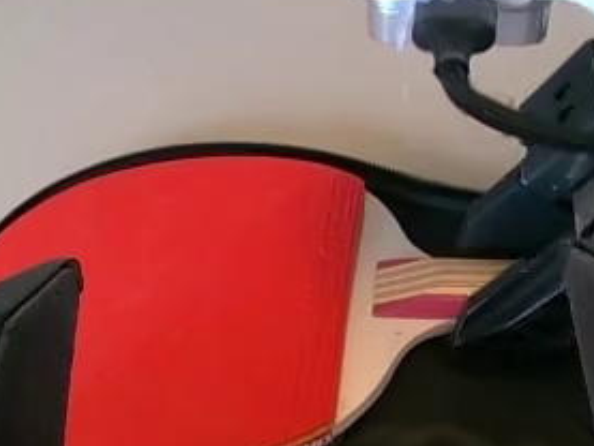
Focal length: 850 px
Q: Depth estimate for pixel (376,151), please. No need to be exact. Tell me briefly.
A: The camera sees pixel (376,151) at a depth of 38 centimetres.
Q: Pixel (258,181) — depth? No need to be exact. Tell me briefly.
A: In camera coordinates, pixel (258,181) has a depth of 33 centimetres.
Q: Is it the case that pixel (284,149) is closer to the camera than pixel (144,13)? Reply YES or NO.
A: YES
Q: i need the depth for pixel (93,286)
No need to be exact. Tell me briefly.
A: Measured from the camera, pixel (93,286) is 30 centimetres away.
